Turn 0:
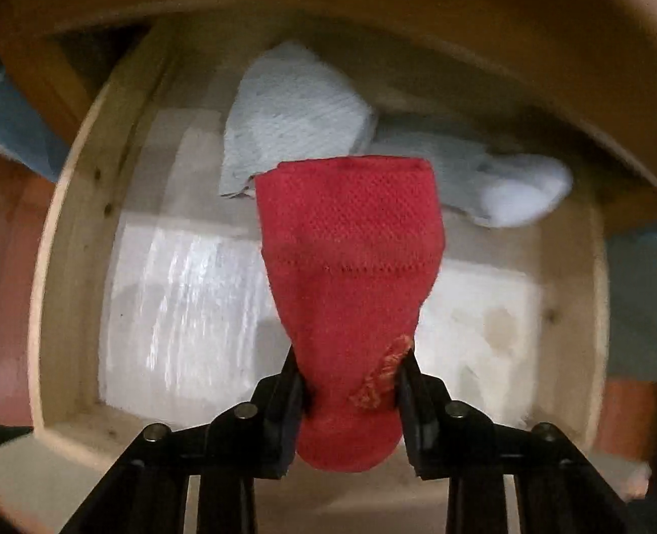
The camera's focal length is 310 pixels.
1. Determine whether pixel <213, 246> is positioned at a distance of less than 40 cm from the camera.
yes
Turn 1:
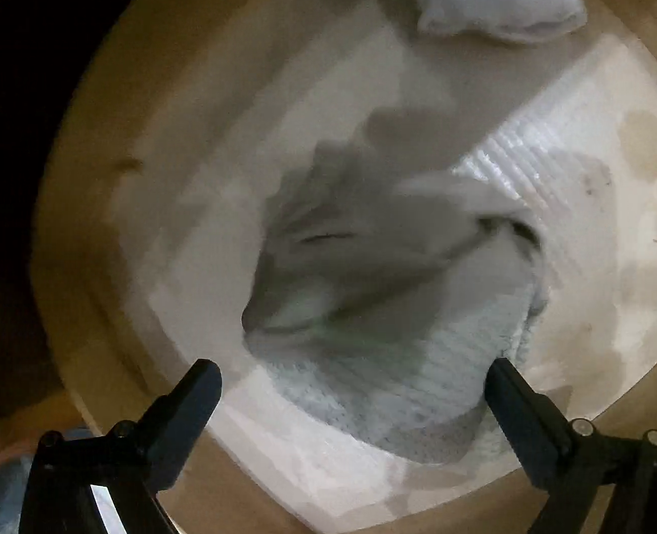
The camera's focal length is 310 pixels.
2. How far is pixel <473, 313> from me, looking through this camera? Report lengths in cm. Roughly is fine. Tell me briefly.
10 cm or so.
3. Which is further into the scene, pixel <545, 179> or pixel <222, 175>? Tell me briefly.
My answer is pixel <222, 175>.
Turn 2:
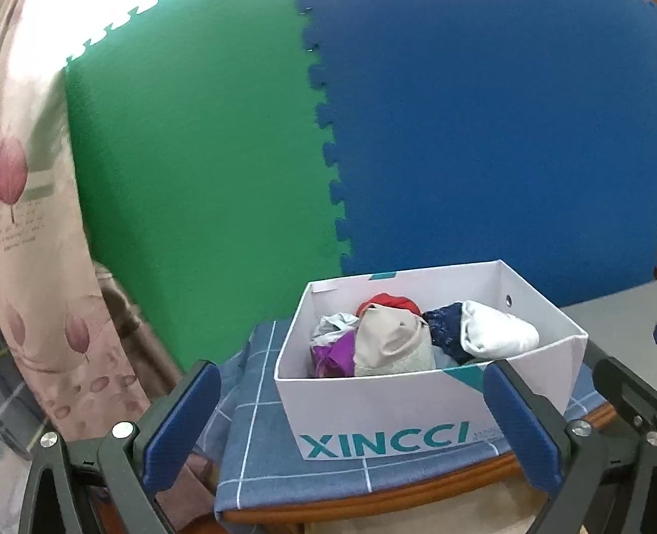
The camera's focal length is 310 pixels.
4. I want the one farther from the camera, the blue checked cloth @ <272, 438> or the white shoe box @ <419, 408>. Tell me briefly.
The blue checked cloth.
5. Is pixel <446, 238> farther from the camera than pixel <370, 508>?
yes
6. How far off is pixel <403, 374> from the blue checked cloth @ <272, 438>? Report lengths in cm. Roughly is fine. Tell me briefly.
About 18 cm.
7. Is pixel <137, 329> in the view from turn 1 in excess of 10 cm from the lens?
yes
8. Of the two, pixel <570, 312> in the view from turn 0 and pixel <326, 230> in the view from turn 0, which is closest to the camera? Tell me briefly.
Closer: pixel <326, 230> in the view from turn 0
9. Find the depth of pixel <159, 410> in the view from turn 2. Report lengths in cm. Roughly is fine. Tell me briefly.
Roughly 8 cm from the viewpoint.
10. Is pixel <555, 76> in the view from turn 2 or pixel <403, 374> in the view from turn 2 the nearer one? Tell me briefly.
Pixel <403, 374> in the view from turn 2 is closer.
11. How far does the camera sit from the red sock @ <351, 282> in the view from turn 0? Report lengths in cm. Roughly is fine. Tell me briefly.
Looks like 9 cm.
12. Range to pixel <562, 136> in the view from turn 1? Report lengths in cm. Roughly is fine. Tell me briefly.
That's 11 cm.
